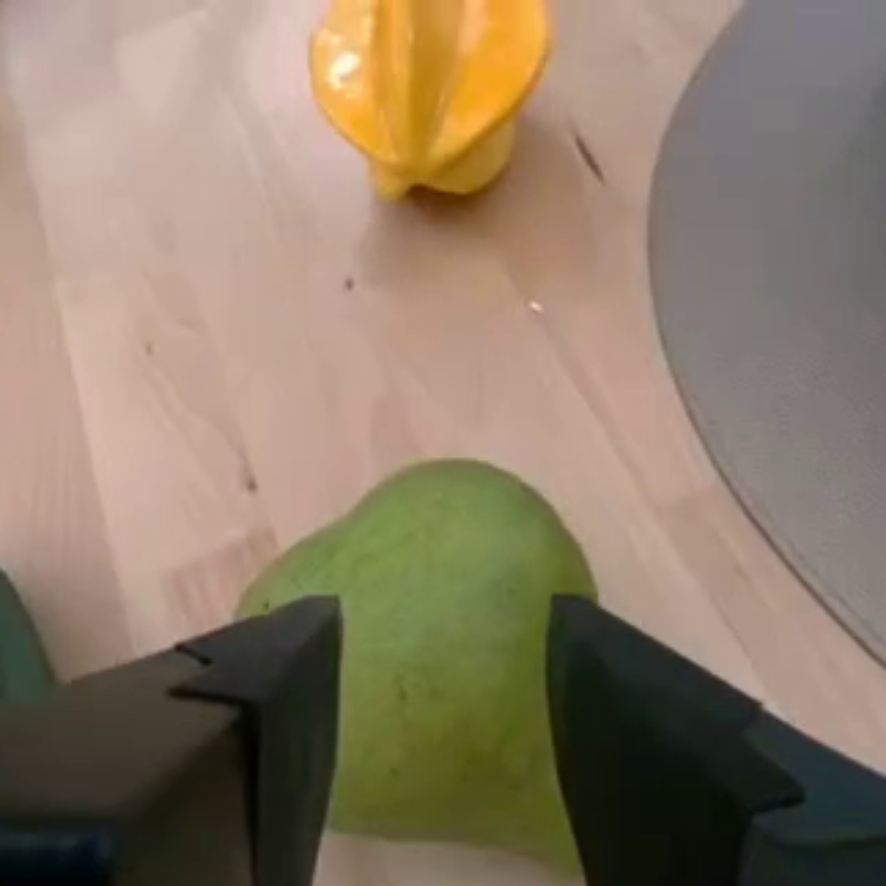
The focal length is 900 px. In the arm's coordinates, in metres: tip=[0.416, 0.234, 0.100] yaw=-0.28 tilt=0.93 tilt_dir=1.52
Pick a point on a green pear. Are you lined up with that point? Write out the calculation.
Green pear: pixel (434, 640)
Spot straight below the gripper: (497, 751)
Gap right in the image ≈ -0.008 m
Gap up in the image ≈ 0.016 m
Image right, in the arm's axes = (cos(yaw), sin(yaw)) = (cos(-0.28), sin(-0.28)) = (0.961, -0.276)
Image up, in the arm's axes = (-sin(yaw), cos(yaw)) = (0.276, 0.961)
Move = gap right · image right + gap up · image up = -0.008 · (0.961, -0.276) + 0.016 · (0.276, 0.961) = (-0.003, 0.018) m
Goal = tip + move = (0.416, 0.234) + (-0.003, 0.018) = (0.413, 0.252) m
Length of the move = √((-0.003)² + 0.018²) = 0.018 m
Lined up (within 0.02 m)? 0.018 < 0.02, so yes
